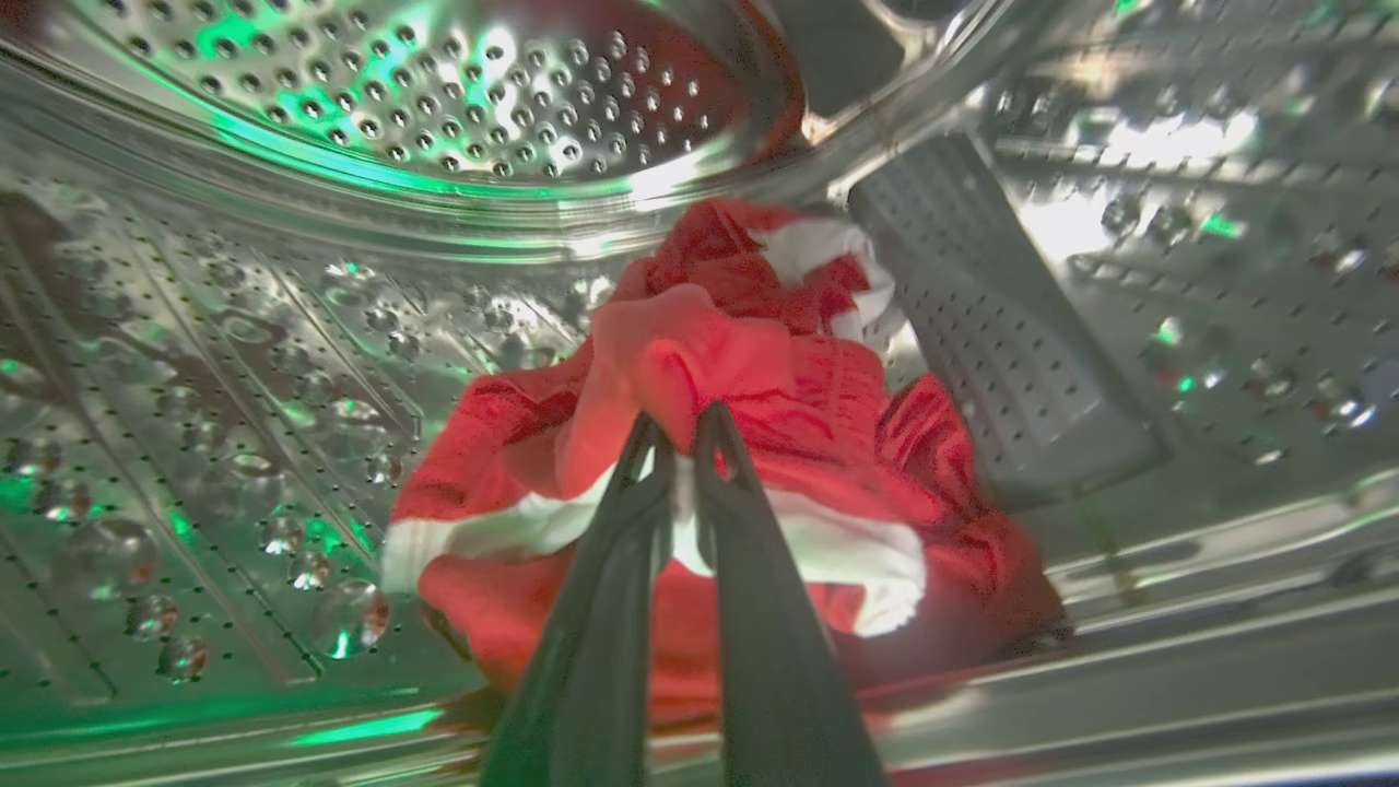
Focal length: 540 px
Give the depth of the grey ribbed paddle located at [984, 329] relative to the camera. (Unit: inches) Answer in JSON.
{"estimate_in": 9.1}
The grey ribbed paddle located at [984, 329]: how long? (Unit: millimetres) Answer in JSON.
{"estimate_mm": 184}
